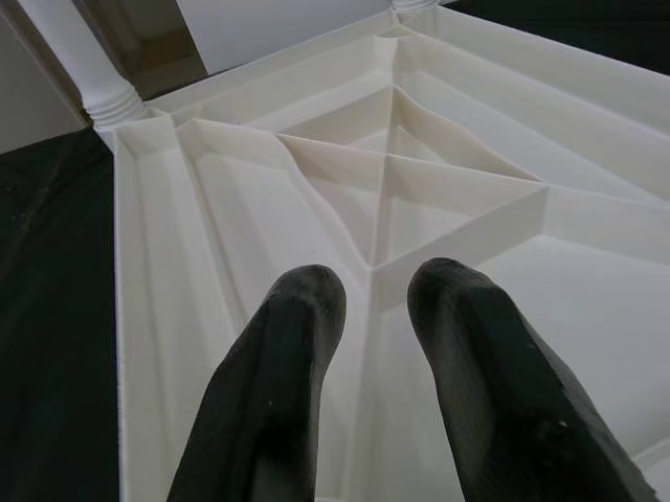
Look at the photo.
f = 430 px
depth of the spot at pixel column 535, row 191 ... 0.16 metres
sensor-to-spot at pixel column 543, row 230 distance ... 0.17 metres
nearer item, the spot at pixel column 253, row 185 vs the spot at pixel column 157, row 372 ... the spot at pixel column 157, row 372
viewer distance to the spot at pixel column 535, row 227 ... 0.17 metres
